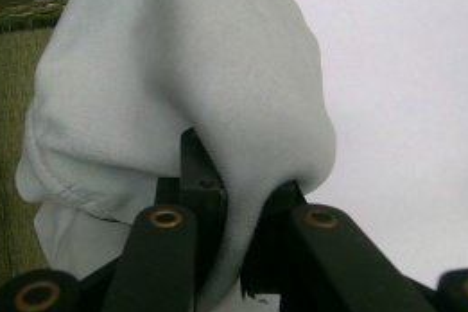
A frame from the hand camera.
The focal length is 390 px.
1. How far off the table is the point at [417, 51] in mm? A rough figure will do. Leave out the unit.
0
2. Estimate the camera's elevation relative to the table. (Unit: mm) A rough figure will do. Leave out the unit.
442
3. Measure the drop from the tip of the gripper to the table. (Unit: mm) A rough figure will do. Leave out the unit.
328
